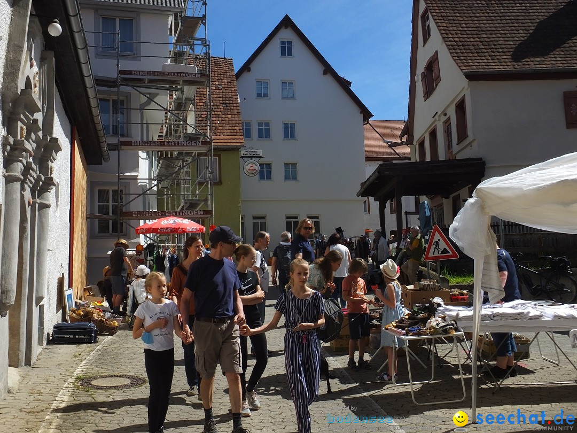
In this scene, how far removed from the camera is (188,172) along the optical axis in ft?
83.6

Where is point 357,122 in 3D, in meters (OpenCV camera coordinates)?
(4.17, -5.65, 36.03)

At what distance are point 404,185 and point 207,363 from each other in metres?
15.1

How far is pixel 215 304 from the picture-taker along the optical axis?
5535 mm

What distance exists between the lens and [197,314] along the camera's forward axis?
5586 millimetres

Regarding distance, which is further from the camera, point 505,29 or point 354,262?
point 505,29

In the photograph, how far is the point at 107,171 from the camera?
19.3 m

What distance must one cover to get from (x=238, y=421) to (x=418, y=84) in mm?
25452

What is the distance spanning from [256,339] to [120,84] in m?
14.9

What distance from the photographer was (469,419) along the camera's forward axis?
569 centimetres

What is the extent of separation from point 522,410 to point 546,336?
15.5ft

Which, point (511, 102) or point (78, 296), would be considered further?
point (511, 102)

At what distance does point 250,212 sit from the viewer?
34469 mm

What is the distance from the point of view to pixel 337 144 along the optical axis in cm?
3581

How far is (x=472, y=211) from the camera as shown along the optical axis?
19.5 ft

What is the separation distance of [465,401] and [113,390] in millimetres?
4038

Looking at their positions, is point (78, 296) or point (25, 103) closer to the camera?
point (25, 103)

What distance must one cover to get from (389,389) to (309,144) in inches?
1152

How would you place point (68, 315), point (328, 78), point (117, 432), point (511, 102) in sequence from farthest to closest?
1. point (328, 78)
2. point (511, 102)
3. point (68, 315)
4. point (117, 432)

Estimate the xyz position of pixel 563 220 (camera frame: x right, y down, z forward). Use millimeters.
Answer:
(2821, 41, 6141)

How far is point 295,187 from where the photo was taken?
35094 mm

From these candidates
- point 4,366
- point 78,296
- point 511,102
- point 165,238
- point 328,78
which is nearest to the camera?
point 4,366

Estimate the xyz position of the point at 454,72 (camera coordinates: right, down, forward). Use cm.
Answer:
(620, -536, 2236)
